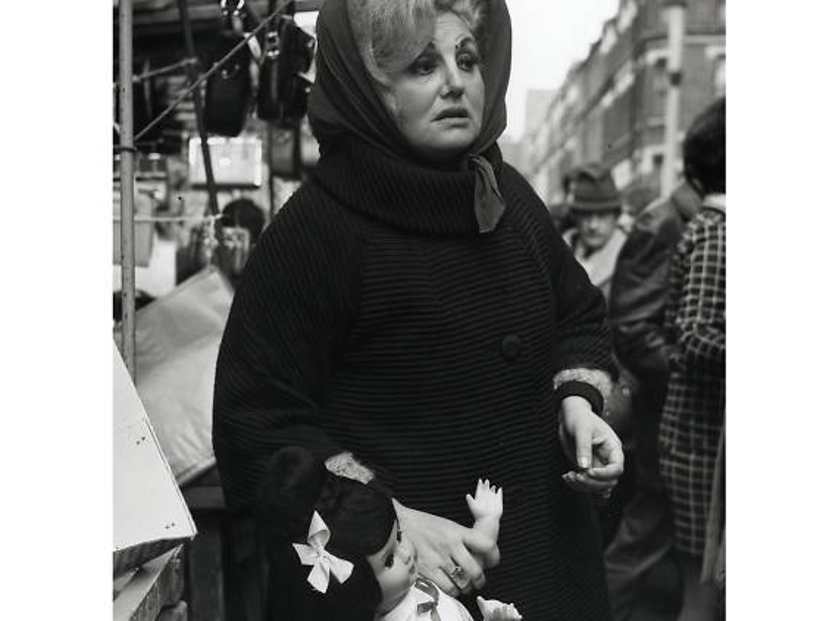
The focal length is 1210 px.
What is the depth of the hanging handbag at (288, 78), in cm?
220.3
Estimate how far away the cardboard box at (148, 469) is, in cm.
181.7
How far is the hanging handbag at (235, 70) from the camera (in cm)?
229.5
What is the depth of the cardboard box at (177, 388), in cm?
204.5
